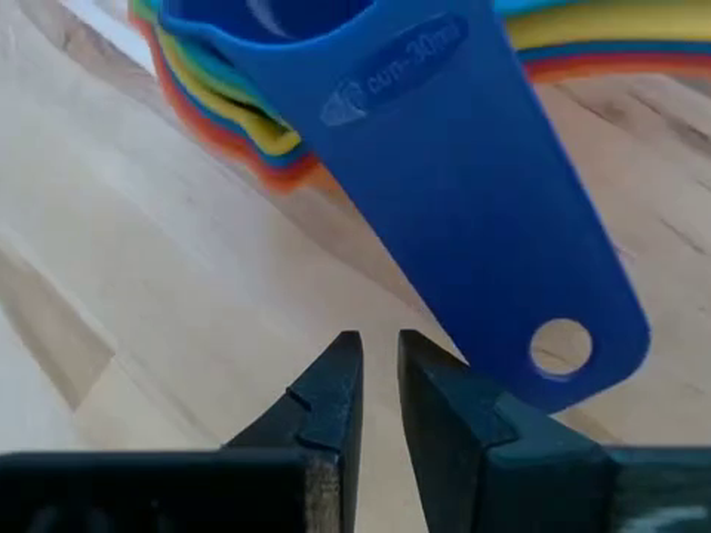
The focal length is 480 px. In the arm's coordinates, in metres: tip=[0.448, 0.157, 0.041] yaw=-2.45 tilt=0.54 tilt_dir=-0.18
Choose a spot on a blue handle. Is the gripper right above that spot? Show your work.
Blue handle: at (403, 94)
Spot straight below the gripper: (422, 334)
Gap right in the picture ≈ 0.012 m (measured in the arm's xy plane; from this camera angle, the point appears left of the landing spot)
Gap up in the picture ≈ 0.046 m
Picture right, in the arm's axes = (cos(yaw), sin(yaw)) = (cos(-2.45), sin(-2.45)) = (-0.770, -0.638)
Picture up, in the arm's axes = (-sin(yaw), cos(yaw)) = (0.638, -0.770)
Move = gap right × picture right + gap up × picture up = 0.012 × (-0.770, -0.638) + 0.046 × (0.638, -0.770) = (0.020, -0.043) m
Goal = tip + move = (0.448, 0.157) + (0.020, -0.043) = (0.468, 0.114) m
Distance to move = √(0.020² + (-0.043)²) = 0.047 m
Lined up (within 0.02 m)? 0.047 ≥ 0.02, so no
